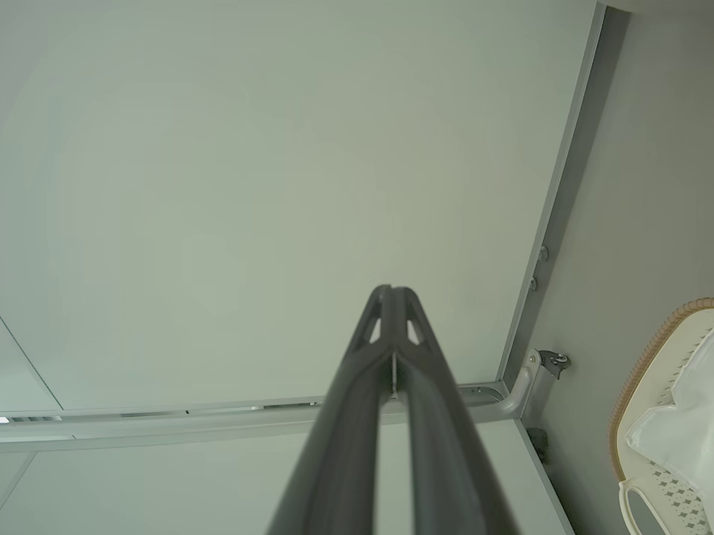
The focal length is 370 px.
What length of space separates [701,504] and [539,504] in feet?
1.221

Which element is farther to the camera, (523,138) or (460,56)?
(523,138)

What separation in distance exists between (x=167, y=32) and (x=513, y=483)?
3.411ft

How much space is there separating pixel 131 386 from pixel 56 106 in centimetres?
66.6

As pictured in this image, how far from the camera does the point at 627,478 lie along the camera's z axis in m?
0.432

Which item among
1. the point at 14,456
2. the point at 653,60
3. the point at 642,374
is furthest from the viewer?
the point at 14,456

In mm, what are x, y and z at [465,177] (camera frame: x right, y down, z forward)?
(208, -173, 685)

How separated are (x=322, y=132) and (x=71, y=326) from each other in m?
0.705

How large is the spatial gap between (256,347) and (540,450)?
0.745 metres

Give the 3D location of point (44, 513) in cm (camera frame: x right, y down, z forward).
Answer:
(-61.1, 48.0, 71.3)

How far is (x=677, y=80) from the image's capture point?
47.7 cm

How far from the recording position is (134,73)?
585 mm

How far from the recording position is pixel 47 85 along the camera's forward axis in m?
0.581

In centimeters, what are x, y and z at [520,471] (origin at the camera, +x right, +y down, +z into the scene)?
(35.5, 44.5, 76.5)

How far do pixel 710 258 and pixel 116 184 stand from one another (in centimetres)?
93.7

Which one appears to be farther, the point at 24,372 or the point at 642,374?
the point at 24,372

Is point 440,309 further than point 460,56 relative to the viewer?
Yes

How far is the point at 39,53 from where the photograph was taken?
0.558 meters

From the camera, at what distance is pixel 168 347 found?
34.72 inches

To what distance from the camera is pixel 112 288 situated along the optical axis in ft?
2.573

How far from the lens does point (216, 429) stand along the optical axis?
0.873 metres

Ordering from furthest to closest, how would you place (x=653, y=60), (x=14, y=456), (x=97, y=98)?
(x=14, y=456)
(x=97, y=98)
(x=653, y=60)

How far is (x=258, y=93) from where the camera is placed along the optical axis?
608 mm
